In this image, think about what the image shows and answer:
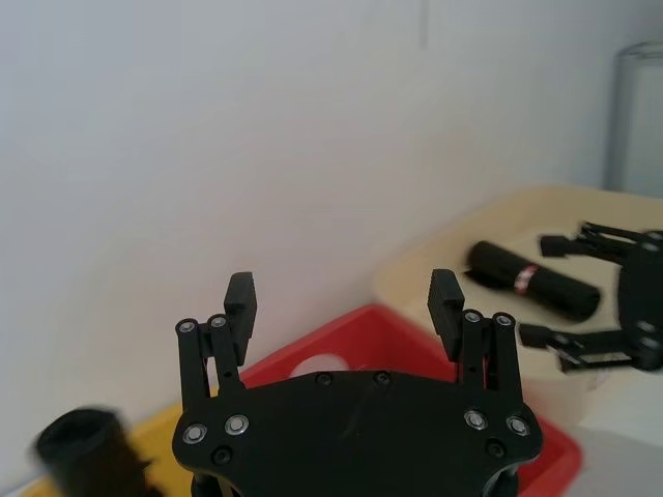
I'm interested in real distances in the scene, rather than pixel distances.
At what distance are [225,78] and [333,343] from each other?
27.7cm

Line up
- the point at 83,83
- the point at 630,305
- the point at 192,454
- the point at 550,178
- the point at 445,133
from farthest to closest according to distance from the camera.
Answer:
the point at 550,178, the point at 445,133, the point at 83,83, the point at 630,305, the point at 192,454

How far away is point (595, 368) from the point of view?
0.222 m

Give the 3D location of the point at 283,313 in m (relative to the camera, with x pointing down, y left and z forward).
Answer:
(0.077, 0.058, 0.497)

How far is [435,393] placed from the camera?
0.111 m

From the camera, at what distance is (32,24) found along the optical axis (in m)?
0.289

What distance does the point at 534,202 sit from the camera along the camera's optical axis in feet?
2.089

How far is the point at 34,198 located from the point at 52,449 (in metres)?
0.204

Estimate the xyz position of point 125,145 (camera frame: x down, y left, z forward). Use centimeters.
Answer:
(-9.1, 17.9, 35.3)

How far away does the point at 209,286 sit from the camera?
1.429ft

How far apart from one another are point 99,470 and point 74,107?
0.268 m

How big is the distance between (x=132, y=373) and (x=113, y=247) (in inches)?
5.25

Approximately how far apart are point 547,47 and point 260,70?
410 millimetres

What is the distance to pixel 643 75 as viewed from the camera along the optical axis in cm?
62.2

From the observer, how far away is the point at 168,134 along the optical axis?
0.367 metres

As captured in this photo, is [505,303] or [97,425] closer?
[97,425]

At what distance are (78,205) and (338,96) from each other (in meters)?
0.271

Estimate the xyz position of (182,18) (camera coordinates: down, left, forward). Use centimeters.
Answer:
(-19.0, 12.1, 33.1)

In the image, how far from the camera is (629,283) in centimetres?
22.6

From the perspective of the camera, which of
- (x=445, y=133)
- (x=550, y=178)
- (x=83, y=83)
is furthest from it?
(x=550, y=178)

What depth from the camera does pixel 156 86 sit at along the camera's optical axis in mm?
347

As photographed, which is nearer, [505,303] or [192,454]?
[192,454]

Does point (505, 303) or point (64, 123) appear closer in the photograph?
point (64, 123)
